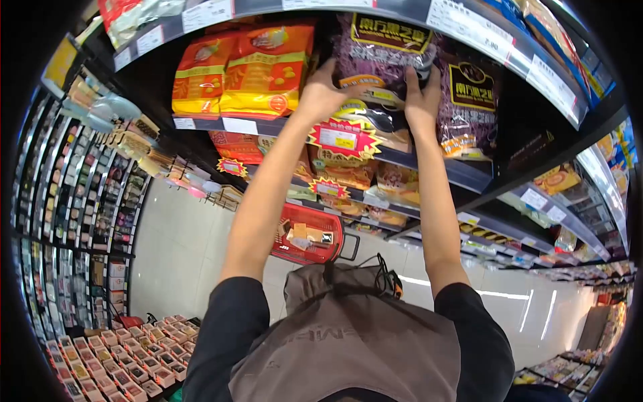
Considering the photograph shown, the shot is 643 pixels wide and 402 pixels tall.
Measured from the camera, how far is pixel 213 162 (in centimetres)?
74.4

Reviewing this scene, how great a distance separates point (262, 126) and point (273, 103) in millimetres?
68

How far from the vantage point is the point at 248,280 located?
27.3 cm

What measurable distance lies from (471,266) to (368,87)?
5.380 ft

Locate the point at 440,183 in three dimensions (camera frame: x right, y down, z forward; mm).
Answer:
(192, -53, 311)

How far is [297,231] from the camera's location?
1.465 metres

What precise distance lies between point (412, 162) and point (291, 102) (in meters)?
0.273

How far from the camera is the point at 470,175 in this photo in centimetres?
35.5

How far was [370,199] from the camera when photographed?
718 mm

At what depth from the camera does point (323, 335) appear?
0.246 metres

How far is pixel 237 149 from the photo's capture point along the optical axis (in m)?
0.704

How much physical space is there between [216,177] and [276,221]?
715 mm

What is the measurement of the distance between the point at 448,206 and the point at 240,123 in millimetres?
474

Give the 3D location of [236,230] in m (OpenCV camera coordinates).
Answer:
(-0.137, 0.024, 0.289)

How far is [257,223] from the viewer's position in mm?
295

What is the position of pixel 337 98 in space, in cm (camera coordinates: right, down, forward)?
(1.6, -18.9, 30.1)

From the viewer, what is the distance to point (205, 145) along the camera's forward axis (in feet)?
2.080

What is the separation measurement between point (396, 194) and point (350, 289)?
1.137ft
